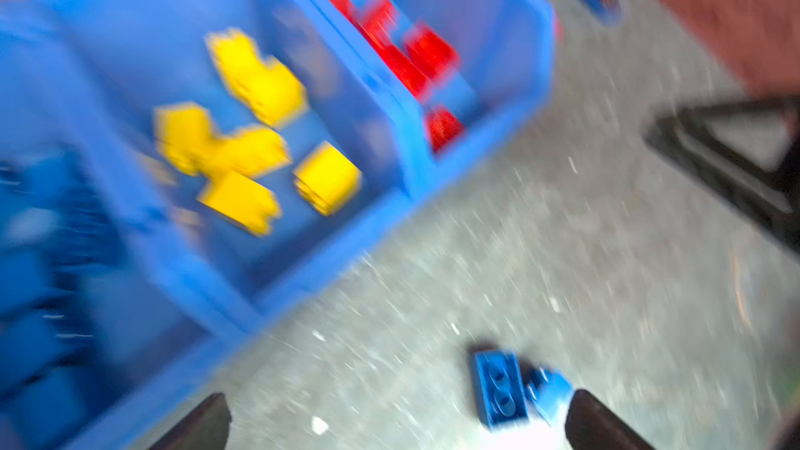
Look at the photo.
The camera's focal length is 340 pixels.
Which gripper side, left or right, should face away from the smooth-sided blue plastic brick at [549, 390] for a sideways push, as the camera sees it?
left

If a horizontal line sweeps down the photo from its top edge, which would it touch first, the yellow brick at [328, 176] or the blue lego at [501, 405]?
the yellow brick

If a spotlight sweeping sideways lit the yellow brick at [328, 176] first and then the blue lego at [501, 405], which way was it moving, left or right?
right

Would pulling the yellow brick at [328, 176] toward the blue lego at [501, 405] mean dragging it to the left in the image?
no

